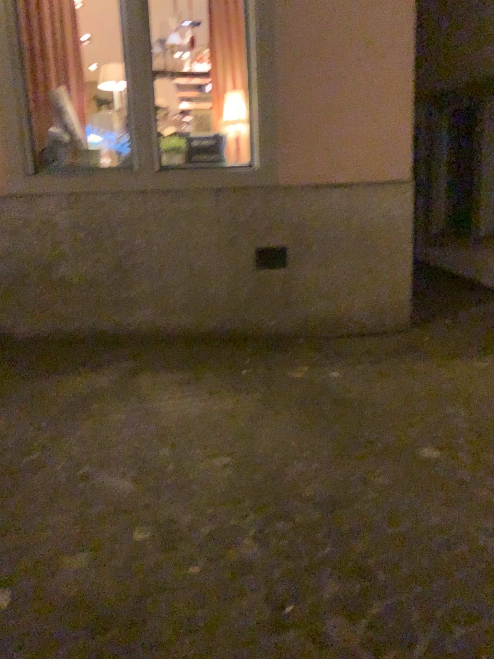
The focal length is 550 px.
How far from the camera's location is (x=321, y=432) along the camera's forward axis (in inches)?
125

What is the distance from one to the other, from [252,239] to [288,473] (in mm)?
2708

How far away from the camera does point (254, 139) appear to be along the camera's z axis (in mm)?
4879

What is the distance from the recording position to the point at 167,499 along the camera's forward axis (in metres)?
2.48

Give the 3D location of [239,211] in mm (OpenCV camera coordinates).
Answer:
(-59, -993, 4887)

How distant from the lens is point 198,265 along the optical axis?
4.89 m

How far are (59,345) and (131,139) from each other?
74.3 inches

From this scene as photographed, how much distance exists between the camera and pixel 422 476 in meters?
2.69

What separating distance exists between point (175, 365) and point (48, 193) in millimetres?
1797

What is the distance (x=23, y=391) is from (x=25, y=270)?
4.23ft

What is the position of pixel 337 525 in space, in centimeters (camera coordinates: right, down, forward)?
(39, 86, 232)

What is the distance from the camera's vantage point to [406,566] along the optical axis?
6.80 feet

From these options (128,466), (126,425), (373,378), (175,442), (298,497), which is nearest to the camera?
(298,497)

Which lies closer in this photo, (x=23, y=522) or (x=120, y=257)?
(x=23, y=522)

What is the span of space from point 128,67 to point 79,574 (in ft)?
12.9

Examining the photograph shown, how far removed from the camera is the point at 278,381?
4039mm

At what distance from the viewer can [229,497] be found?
252 centimetres

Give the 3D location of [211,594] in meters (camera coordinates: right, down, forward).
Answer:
(-0.12, 0.95, 1.90)

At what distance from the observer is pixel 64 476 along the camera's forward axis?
8.66 feet

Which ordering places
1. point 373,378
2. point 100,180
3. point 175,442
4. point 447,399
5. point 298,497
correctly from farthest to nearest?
point 100,180, point 373,378, point 447,399, point 175,442, point 298,497

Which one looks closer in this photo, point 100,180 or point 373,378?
point 373,378

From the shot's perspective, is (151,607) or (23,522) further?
(23,522)

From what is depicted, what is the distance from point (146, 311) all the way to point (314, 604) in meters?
3.37
